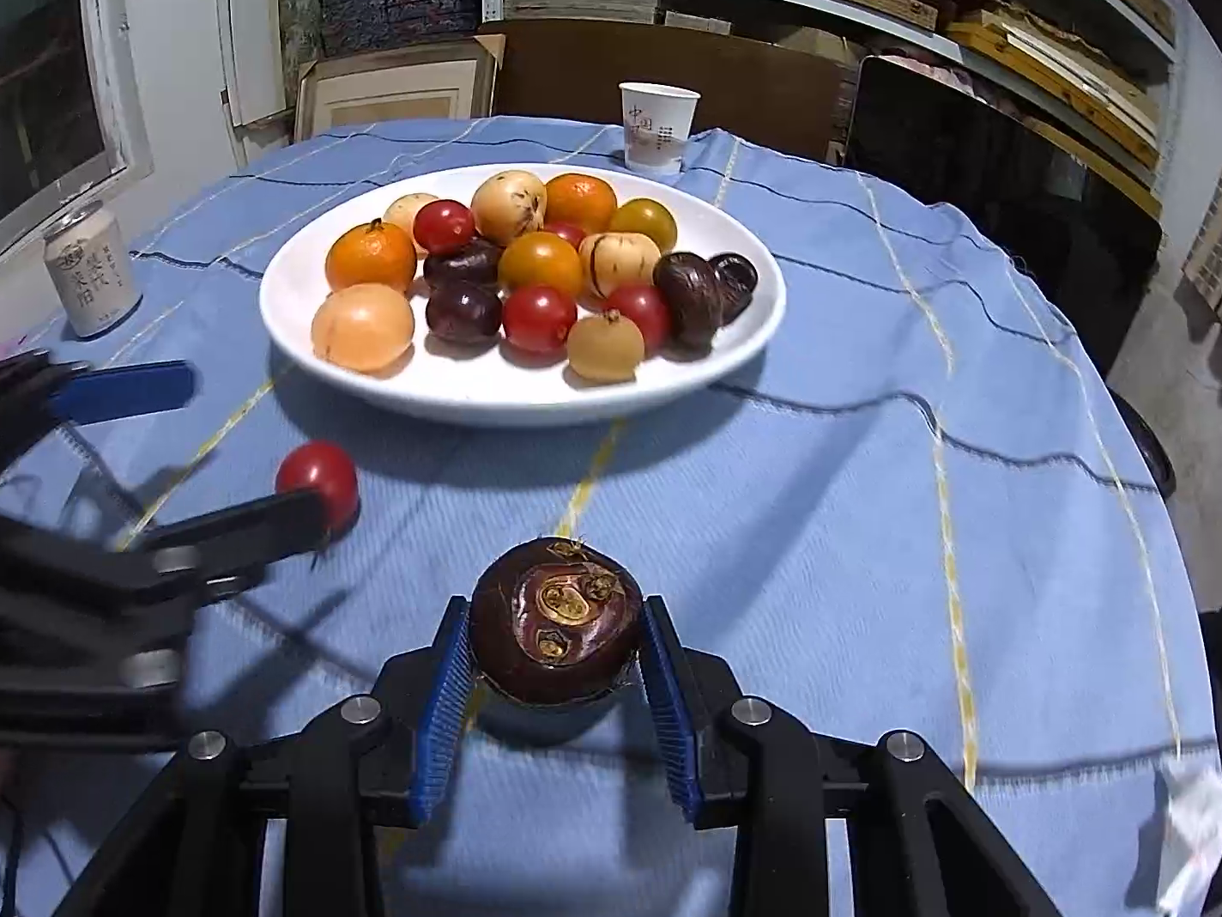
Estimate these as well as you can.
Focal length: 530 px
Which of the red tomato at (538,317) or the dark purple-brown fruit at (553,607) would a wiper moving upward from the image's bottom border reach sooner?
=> the dark purple-brown fruit
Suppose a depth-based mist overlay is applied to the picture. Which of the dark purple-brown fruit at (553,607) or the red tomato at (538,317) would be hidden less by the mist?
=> the dark purple-brown fruit
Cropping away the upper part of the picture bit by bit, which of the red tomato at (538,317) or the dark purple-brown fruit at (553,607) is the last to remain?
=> the dark purple-brown fruit
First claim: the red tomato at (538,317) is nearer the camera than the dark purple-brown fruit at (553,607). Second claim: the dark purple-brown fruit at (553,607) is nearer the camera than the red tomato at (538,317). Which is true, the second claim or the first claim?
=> the second claim
